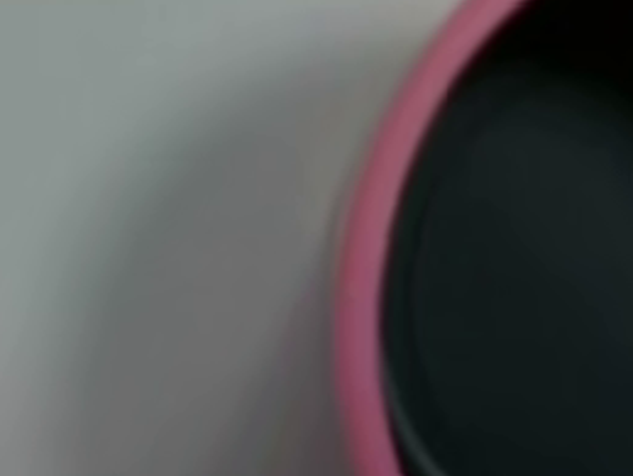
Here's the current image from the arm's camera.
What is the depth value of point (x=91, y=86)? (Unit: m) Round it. That's 0.19 metres.
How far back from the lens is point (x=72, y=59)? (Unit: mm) Maybe 186 millimetres.
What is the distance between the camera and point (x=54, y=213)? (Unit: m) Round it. Close to 0.19 metres.
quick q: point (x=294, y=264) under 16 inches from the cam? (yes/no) yes
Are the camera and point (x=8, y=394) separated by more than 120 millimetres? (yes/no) yes
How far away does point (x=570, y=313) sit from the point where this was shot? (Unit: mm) That's 181 millimetres.
